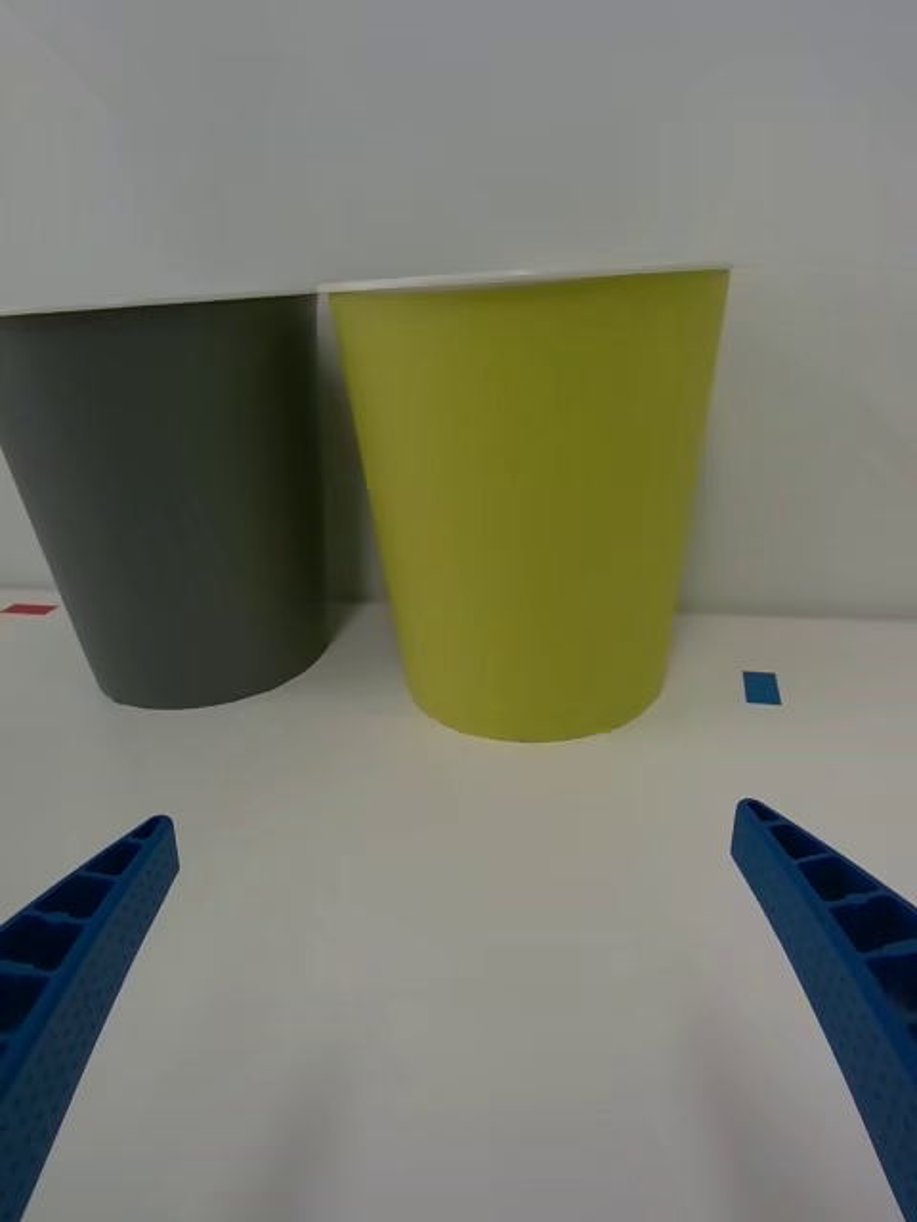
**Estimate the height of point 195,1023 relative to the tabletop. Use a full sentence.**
Relative to the tabletop, the height of point 195,1023 is 0.0 cm.

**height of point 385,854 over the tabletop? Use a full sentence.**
Measured up from the tabletop, point 385,854 is at 0.0 cm.

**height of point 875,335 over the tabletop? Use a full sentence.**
Relative to the tabletop, the height of point 875,335 is 18.7 cm.

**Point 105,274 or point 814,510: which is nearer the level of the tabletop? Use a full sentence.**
The one that's lower is point 814,510.

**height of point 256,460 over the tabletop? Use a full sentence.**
Point 256,460 is 14.6 cm above the tabletop.

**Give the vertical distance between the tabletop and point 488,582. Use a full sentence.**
Measured up from the tabletop, point 488,582 is at 9.5 cm.

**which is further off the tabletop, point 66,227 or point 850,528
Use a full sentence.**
The one that's higher is point 66,227.

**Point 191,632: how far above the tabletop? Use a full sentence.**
Point 191,632 is 5.2 cm above the tabletop.

